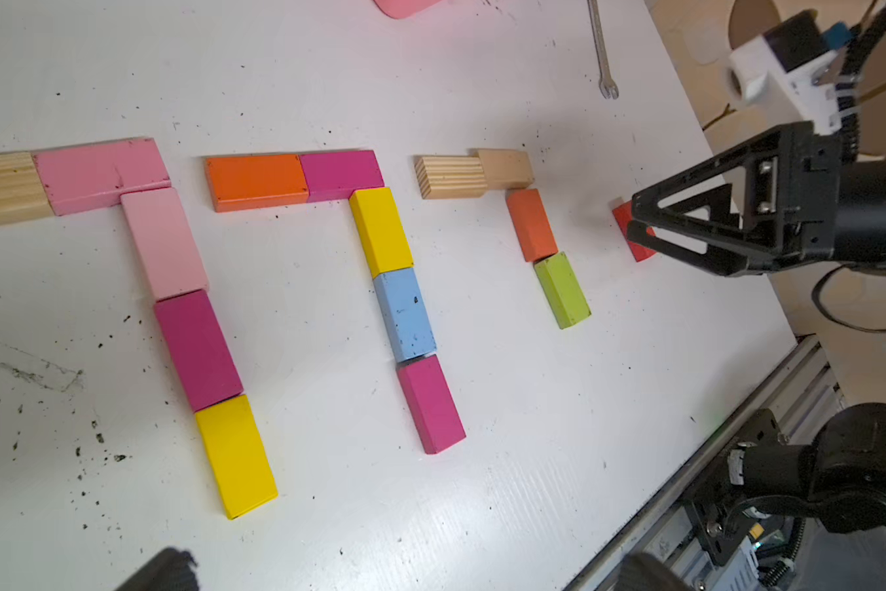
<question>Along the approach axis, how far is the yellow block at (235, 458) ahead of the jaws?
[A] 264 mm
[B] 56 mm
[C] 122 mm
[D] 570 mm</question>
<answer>C</answer>
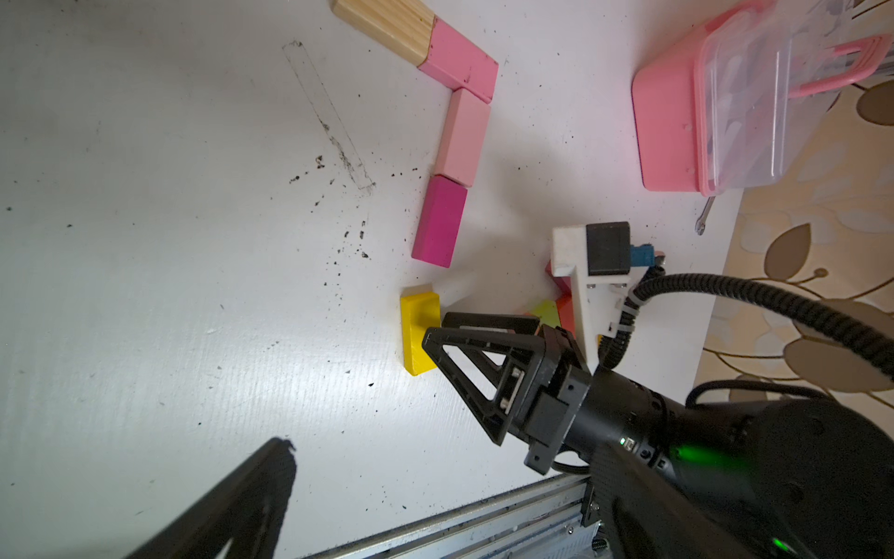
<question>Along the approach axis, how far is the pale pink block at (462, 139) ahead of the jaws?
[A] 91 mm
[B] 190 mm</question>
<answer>B</answer>
